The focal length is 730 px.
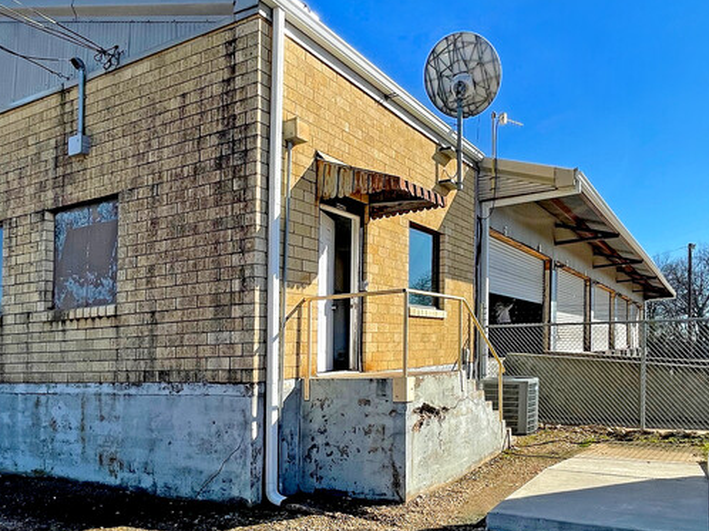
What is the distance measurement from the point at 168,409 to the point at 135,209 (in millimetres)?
2252

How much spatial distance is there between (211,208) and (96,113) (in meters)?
2.38

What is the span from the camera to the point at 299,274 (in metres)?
7.64

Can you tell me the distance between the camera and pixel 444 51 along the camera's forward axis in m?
10.3

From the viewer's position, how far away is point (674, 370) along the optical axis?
12.1 m

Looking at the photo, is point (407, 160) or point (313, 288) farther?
point (407, 160)

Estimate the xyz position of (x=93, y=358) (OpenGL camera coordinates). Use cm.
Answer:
(-299, -106, -825)

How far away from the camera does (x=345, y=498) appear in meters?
7.10

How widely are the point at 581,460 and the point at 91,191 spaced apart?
256 inches

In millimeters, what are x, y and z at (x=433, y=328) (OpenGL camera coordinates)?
(1155, -917, -10658)

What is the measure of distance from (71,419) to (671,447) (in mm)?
7819

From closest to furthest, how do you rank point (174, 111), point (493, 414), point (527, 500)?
point (527, 500)
point (174, 111)
point (493, 414)

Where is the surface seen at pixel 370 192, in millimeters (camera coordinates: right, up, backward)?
(173, 781, -7781)

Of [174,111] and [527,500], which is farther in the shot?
[174,111]

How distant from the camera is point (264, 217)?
23.5 ft

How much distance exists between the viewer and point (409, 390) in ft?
22.9

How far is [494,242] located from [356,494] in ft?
24.3

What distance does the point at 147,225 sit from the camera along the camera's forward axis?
312 inches

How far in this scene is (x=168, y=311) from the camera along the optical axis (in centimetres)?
761

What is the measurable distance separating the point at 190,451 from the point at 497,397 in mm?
5587

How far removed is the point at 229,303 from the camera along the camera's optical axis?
713 centimetres

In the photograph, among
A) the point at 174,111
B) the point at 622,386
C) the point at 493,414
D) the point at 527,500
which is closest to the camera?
the point at 527,500

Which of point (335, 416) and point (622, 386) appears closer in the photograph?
point (335, 416)
